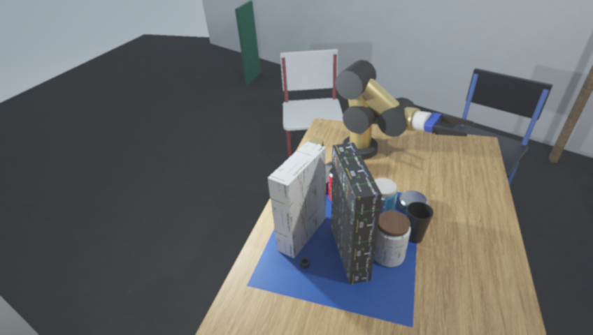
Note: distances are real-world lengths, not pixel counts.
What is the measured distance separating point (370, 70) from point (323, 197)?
48.5cm

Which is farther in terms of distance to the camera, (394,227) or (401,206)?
(401,206)

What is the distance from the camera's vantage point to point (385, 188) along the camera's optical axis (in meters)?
0.99

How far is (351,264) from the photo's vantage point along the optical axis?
0.84 meters

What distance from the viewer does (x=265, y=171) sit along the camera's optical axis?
9.244ft

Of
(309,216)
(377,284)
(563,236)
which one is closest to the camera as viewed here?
(377,284)

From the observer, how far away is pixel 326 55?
2.56m

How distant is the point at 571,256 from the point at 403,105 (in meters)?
1.64

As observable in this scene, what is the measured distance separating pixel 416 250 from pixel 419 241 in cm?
3.0

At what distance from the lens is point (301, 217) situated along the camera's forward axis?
36.49 inches

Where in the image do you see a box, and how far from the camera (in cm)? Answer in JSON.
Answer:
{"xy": [354, 211], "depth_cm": 73.9}

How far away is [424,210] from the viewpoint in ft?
3.18

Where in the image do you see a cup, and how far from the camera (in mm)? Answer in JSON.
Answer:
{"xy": [418, 223], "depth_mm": 927}

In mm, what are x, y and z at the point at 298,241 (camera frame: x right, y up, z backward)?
(7, -205, -960)

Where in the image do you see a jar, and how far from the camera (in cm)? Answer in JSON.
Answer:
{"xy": [391, 238], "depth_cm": 85.9}

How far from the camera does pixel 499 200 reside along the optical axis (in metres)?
1.11

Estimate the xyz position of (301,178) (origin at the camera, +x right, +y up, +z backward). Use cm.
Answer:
(1.3, -2.7, -85.7)

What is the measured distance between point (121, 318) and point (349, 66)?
1.74 meters

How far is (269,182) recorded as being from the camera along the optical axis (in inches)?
32.99

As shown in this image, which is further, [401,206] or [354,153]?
[401,206]
